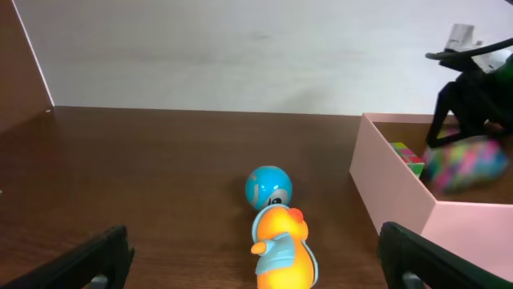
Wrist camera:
To land the fingertips on the duck toy @ (287,268), translate the gripper 2.6 centimeters right, 12.0 centimeters down and 8.2 centimeters forward.
Along where the gripper points, the separation between its tips and the blue ball is 19.1 centimeters.
To bring the tool in line with the blue ball, nudge it right.
